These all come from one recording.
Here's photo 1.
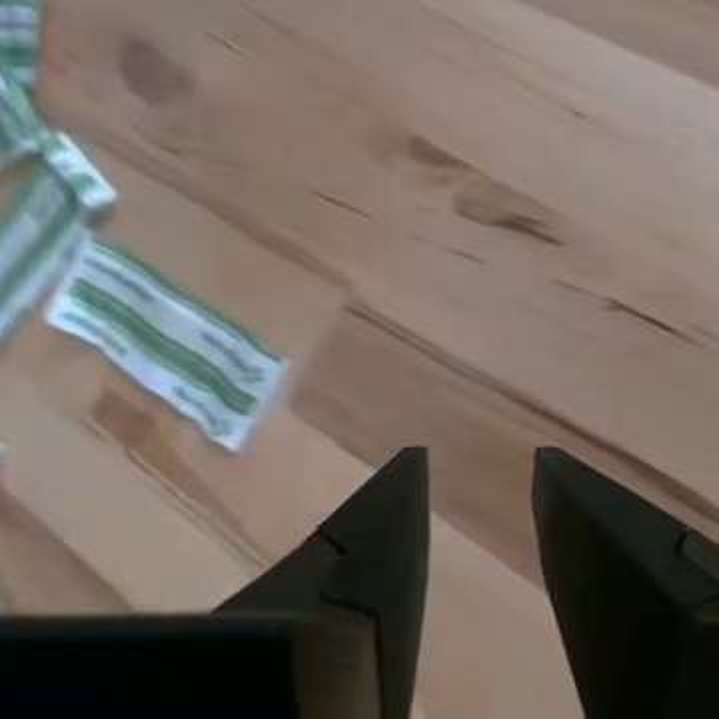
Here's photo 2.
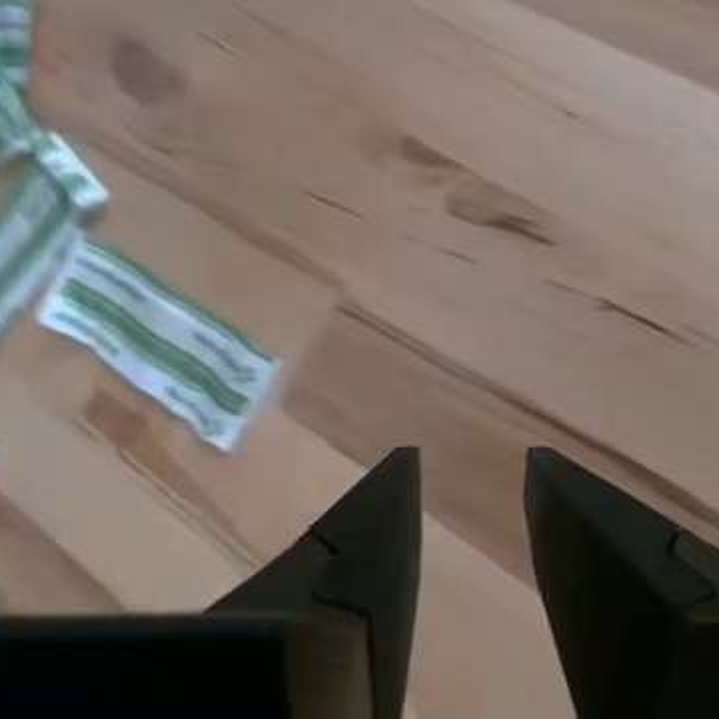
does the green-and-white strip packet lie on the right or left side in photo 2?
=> left
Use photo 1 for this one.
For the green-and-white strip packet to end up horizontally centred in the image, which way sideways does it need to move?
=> right
